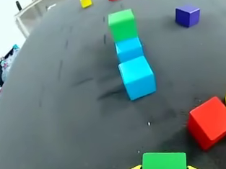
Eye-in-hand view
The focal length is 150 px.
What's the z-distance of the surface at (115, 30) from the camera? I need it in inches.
approximately 7.0in
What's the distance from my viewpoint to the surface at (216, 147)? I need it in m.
approximately 0.103m
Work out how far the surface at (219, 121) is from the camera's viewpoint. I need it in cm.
approximately 9.2cm
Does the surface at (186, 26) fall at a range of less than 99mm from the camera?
nope
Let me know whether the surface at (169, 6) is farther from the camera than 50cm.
nope
